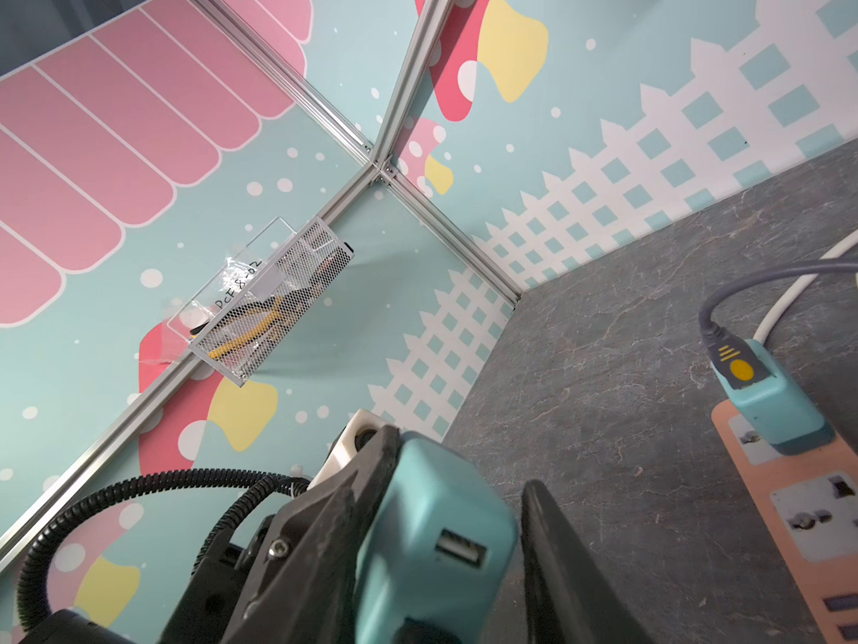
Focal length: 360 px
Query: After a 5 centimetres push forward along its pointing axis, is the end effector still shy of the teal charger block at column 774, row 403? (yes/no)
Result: yes
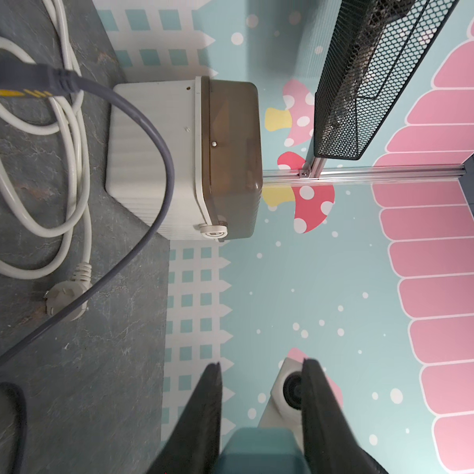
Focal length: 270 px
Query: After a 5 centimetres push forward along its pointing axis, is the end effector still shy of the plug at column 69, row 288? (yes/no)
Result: yes
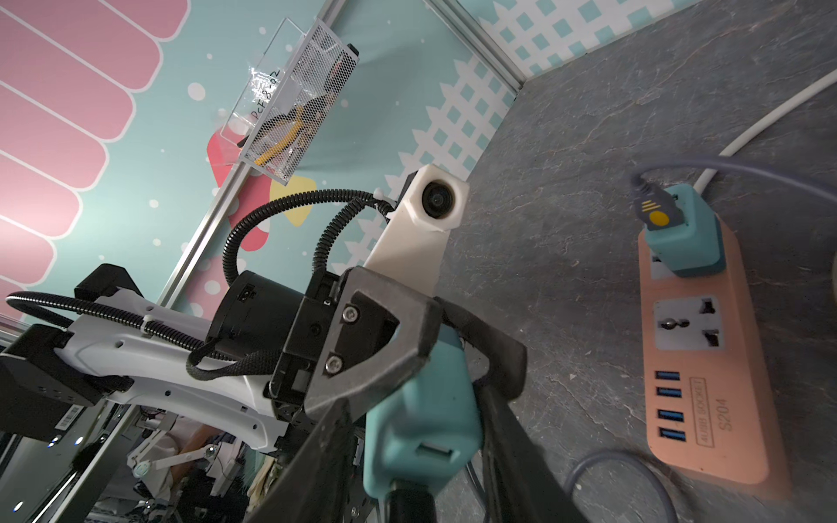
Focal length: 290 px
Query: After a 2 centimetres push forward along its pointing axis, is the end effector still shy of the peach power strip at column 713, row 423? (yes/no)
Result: yes
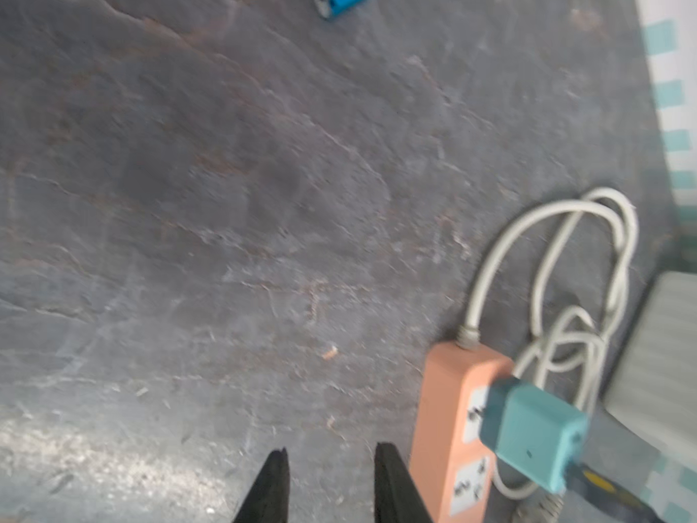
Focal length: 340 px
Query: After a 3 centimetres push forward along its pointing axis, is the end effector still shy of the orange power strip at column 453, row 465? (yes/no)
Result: yes
